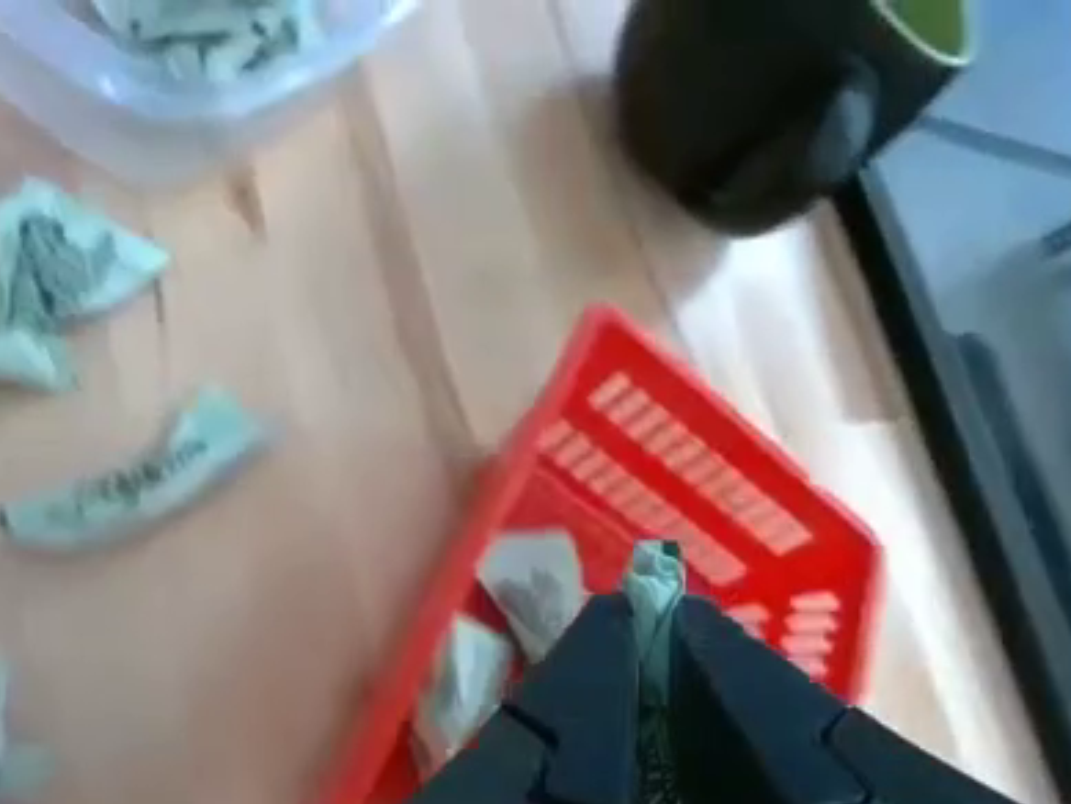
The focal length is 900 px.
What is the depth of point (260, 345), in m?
0.23
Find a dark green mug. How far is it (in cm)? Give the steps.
Pixel: (769, 86)
Endpoints: (618, 117), (915, 117)
Apparent size = 915 - 618 = 297 px
Real size: about 10.3 cm
Depth = focal length * real size / apparent size = 900 * 10.3 / 297 = 31.2 cm
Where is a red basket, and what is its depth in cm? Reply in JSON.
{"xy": [634, 463], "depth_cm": 25.5}
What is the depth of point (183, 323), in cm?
21.9
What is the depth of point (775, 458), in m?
0.24
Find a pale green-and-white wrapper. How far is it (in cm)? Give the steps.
Pixel: (78, 519)
Endpoints: (31, 543), (250, 416)
Apparent size = sqrt((250 - 31)^2 + (543 - 416)^2) = 253 px
Real size: about 5.4 cm
Depth = focal length * real size / apparent size = 900 * 5.4 / 253 = 19.2 cm
